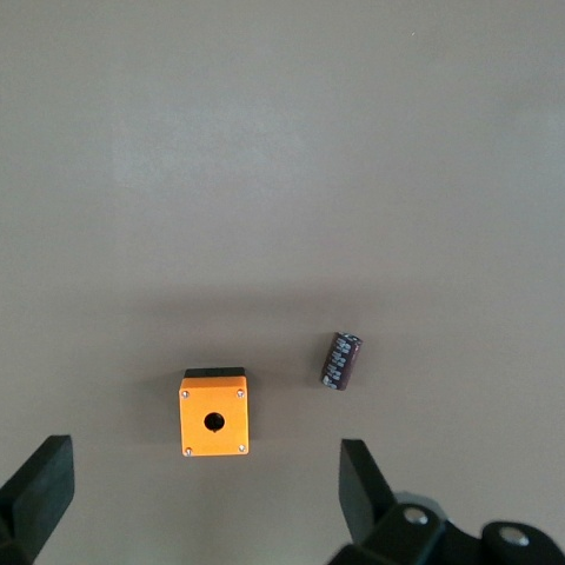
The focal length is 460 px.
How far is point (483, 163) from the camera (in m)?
0.51
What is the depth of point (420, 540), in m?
0.10
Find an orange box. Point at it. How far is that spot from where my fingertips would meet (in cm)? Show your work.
Where the fingertips would meet: at (210, 450), depth: about 16.4 cm
Orange box: at (212, 393), depth: about 48.5 cm
Forward = object depth - fingertip depth = 48.5 - 16.4 = 32.1 cm
Right of the fingertips: about -1.9 cm
Down from the fingertips: about 5.7 cm
Straight-line distance = sqrt(forward^2 + right^2 + down^2) = sqrt(32.1^2 + (-1.9)^2 + 5.7^2) = 32.7 cm
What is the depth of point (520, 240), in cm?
52.5
